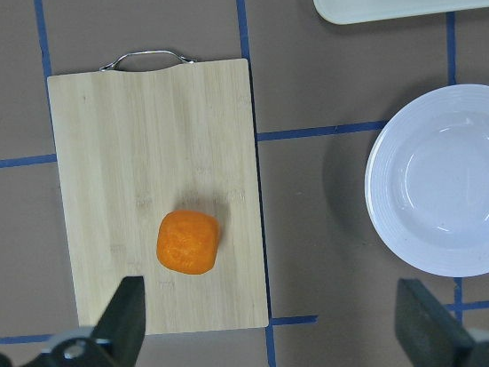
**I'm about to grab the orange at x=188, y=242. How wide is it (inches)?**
It measures about 2.8 in.

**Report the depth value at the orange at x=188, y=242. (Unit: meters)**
Approximately 0.464 m.

